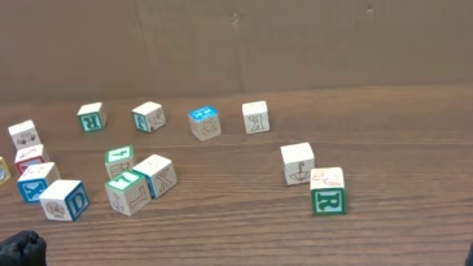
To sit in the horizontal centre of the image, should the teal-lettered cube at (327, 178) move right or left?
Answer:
left
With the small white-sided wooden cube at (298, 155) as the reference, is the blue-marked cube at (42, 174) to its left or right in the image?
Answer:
left
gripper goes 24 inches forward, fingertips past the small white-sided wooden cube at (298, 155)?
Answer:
yes
